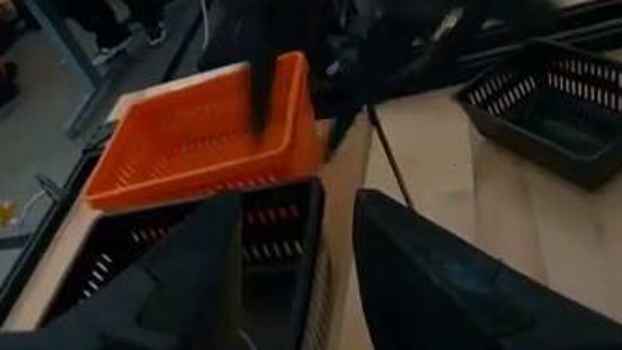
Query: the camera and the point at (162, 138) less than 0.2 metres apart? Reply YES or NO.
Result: NO
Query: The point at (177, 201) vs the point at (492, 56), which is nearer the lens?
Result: The point at (177, 201)
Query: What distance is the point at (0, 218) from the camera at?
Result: Around 2.511 metres
